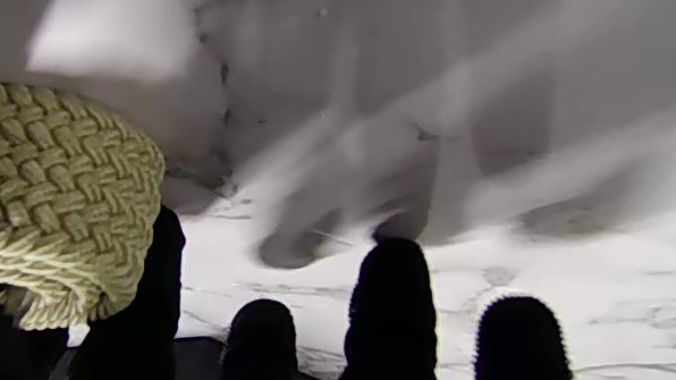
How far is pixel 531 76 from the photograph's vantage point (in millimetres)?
100

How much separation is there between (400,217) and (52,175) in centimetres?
7.7

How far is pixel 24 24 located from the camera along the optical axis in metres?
0.09

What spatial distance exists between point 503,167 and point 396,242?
3.5cm

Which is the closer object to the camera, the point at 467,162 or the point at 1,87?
the point at 1,87

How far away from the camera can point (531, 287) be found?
182 millimetres

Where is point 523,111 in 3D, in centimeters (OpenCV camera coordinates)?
(2.9, -1.3, 10.8)

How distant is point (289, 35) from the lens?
93mm

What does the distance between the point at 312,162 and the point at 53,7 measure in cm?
5.8

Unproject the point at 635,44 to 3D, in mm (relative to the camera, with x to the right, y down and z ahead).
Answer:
(39, -20, 93)

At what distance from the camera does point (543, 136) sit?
0.11 meters

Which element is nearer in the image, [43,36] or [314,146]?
[43,36]

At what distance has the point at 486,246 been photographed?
0.519 ft

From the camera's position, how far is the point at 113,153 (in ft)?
0.34

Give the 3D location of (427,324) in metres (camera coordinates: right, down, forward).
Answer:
(0.018, 0.028, 0.134)

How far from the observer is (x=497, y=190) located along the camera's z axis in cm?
13.3

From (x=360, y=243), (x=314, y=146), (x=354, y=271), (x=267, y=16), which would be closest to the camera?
(x=267, y=16)

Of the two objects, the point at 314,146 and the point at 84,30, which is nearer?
the point at 84,30

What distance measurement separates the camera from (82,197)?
3.88 inches

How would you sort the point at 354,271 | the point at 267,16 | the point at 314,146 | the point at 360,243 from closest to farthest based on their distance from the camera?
the point at 267,16 → the point at 314,146 → the point at 360,243 → the point at 354,271

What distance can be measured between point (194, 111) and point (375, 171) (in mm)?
39

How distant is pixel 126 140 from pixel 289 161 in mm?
34

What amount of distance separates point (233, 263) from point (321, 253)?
30mm
